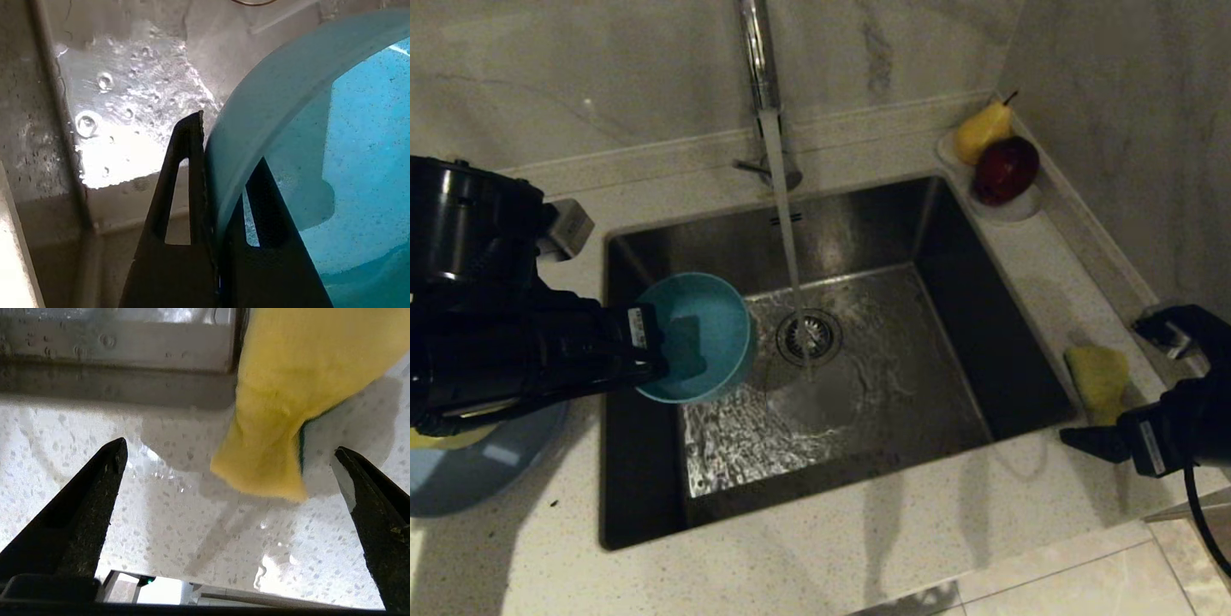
### Please tell me the depth of point (358, 194) as seen from the camera.
Roughly 0.149 metres from the viewpoint.

### Please tell me the depth of the sink @ (121, 44) as seen from the camera.
Roughly 0.396 metres from the viewpoint.

### Please tell me the depth of point (85, 197) as seen from the camera.
Roughly 0.408 metres from the viewpoint.

### Please tell me the depth of point (392, 190) as seen from the camera.
Roughly 0.149 metres from the viewpoint.

### Please tell me the depth of point (240, 291) as seen from the camera.
Roughly 0.074 metres from the viewpoint.

### Please tell me the depth of point (119, 18) as seen from the camera.
Roughly 0.390 metres from the viewpoint.

